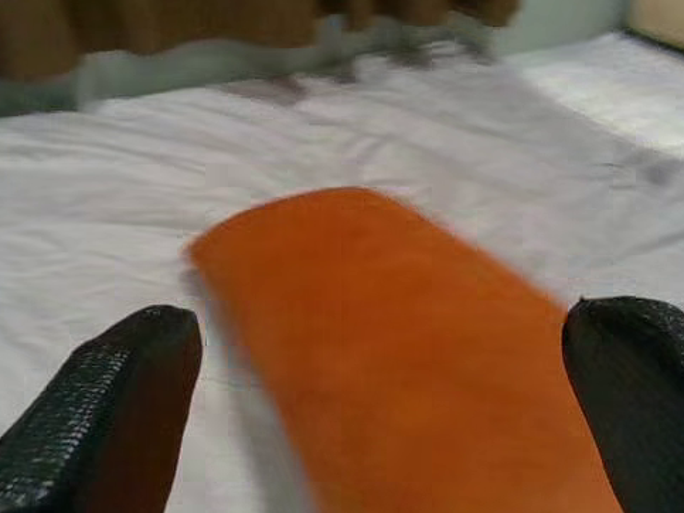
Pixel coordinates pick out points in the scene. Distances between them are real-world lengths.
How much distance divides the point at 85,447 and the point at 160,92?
1.003 meters

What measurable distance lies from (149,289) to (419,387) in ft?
1.194

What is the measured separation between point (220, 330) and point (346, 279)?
171 millimetres

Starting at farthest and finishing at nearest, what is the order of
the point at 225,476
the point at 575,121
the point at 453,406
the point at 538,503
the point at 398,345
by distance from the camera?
the point at 575,121 → the point at 225,476 → the point at 398,345 → the point at 453,406 → the point at 538,503

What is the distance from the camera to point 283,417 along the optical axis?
1.086ft

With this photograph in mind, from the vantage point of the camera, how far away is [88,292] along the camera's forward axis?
56.8 cm

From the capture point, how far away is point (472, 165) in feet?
2.630

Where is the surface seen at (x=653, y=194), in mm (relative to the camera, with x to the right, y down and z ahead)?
(361, -71, 653)

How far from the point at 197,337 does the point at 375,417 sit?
0.675 feet

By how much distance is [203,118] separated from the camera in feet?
2.983

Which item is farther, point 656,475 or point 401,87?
point 401,87

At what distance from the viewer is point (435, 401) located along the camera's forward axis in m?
0.289

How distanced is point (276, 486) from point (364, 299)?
0.478ft

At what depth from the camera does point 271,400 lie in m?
0.351

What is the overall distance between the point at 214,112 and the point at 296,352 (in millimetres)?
661

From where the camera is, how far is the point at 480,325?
34.0 cm

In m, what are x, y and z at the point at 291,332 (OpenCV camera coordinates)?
(-0.034, 0.052, 0.382)

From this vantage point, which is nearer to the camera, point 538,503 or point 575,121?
point 538,503

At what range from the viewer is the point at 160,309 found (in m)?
0.094

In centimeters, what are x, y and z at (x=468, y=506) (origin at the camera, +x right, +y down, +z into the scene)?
(5.5, 10.9, 24.2)

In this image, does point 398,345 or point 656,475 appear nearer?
point 656,475

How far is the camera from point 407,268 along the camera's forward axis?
406mm

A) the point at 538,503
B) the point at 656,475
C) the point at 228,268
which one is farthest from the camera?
the point at 228,268
